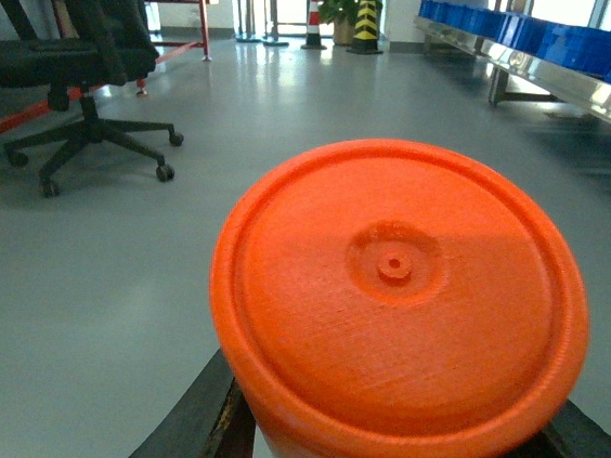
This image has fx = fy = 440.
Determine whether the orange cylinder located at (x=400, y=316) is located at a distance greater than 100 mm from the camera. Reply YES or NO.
NO
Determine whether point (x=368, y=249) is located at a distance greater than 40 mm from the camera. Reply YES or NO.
YES
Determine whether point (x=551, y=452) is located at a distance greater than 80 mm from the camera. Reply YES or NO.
NO
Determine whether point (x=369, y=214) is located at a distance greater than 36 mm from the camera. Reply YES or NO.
YES
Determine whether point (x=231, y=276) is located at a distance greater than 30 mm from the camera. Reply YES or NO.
YES
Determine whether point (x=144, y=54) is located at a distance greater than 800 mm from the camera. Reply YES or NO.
YES
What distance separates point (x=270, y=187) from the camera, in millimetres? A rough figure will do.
66 mm
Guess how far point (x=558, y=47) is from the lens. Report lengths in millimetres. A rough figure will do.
1673 mm
